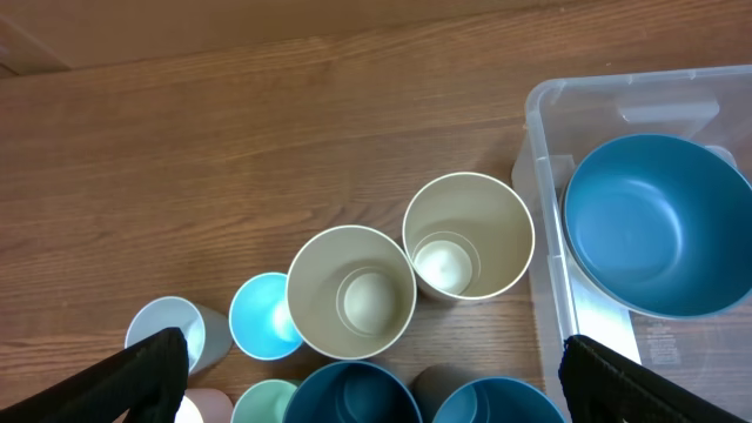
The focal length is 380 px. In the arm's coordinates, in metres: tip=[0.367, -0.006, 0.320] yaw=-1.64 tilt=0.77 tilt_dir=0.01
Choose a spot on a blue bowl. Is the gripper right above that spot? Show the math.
Blue bowl: pixel (267, 338)
Where the gripper would land: (394, 339)
Error right in the image ≈ -0.126 m
Error up in the image ≈ -0.002 m
Image right, in the arm's axes = (cos(yaw), sin(yaw)) = (cos(-1.64), sin(-1.64)) = (-0.069, -0.998)
Image up, in the arm's axes = (-sin(yaw), cos(yaw)) = (0.998, -0.069)
Move = error right × image right + error up × image up = -0.126 × (-0.069, -0.998) + (-0.002) × (0.998, -0.069) = (0.007, 0.126) m
Goal = tip + move = (0.367, -0.006) + (0.007, 0.126) = (0.374, 0.120) m
Distance to move = √(0.007² + 0.126²) = 0.126 m
Lined up (within 0.02 m)? 0.126 ≥ 0.02, so no
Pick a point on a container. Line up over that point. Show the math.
Container: pixel (687, 103)
Where the gripper would land: (394, 339)
Error right in the image ≈ 0.268 m
Error up in the image ≈ 0.205 m
Image right, in the arm's axes = (cos(yaw), sin(yaw)) = (cos(-1.64), sin(-1.64)) = (-0.069, -0.998)
Image up, in the arm's axes = (-sin(yaw), cos(yaw)) = (0.998, -0.069)
Move = error right × image right + error up × image up = 0.268 × (-0.069, -0.998) + 0.205 × (0.998, -0.069) = (0.186, -0.282) m
Goal = tip + move = (0.367, -0.006) + (0.186, -0.282) = (0.553, -0.288) m
Distance to move = √(0.186² + (-0.282)²) = 0.338 m
Lined up already (within 0.02 m)? 0.338 ≥ 0.02, so no
